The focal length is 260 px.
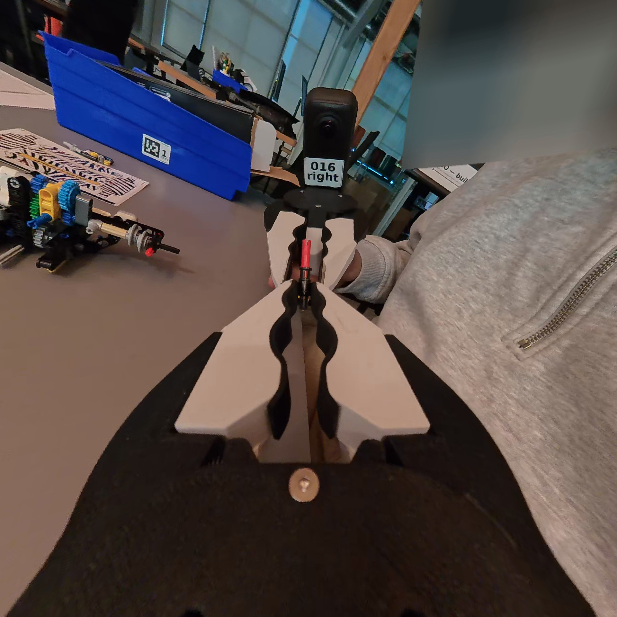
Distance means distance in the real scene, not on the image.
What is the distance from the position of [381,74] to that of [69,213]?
9.632 ft

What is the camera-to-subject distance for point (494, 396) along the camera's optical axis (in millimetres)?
179

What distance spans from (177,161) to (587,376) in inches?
21.86

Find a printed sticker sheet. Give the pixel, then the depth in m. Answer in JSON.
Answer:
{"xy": [73, 167], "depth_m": 0.321}

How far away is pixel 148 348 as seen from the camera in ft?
0.608

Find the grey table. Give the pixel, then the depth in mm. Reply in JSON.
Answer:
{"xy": [133, 350], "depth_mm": 179}

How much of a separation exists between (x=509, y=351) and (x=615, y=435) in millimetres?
67

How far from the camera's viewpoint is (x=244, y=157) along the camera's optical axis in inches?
17.20

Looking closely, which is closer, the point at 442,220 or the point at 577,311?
the point at 577,311

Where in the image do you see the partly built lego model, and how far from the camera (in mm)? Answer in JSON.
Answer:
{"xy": [50, 217], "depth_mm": 183}

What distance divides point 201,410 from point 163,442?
0.010m

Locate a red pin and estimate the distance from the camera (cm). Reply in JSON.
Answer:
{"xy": [305, 254], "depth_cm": 14.1}

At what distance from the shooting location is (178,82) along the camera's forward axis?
1.431m

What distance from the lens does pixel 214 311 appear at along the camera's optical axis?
0.246m

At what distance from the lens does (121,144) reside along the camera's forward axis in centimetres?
41.4

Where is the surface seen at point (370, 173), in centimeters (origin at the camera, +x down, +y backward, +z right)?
(-246.1, -470.2, 113.0)

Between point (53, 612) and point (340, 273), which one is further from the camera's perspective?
point (340, 273)

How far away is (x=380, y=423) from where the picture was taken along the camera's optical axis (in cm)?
6.5

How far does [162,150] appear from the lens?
423 mm

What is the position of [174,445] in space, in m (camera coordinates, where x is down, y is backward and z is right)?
(0.032, -0.060, -0.031)

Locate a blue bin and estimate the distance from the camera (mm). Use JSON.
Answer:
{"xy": [150, 110], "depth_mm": 386}

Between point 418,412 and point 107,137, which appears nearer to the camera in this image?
point 418,412
